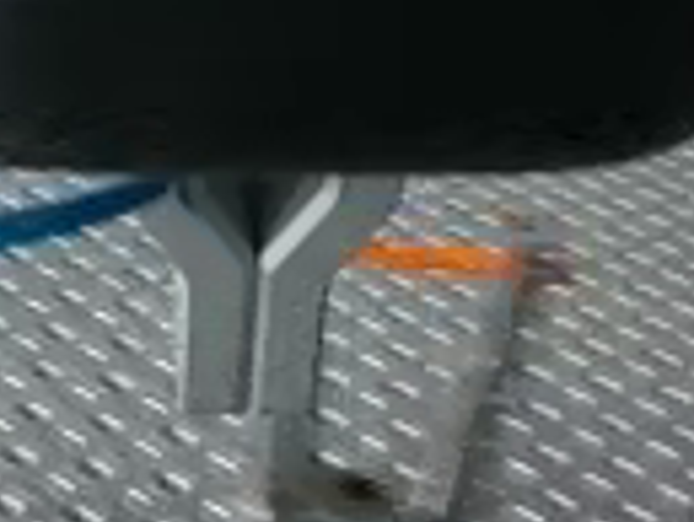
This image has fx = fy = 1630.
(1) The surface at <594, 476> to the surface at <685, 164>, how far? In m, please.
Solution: ~0.219 m
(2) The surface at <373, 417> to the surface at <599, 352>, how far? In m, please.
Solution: ~0.089 m
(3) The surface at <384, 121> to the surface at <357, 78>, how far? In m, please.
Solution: ~0.004 m
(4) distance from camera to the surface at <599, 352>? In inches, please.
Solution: 20.2 in, roughly.
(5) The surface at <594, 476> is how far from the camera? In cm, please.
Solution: About 45.6 cm.
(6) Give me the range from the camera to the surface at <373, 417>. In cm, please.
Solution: Roughly 46.0 cm.
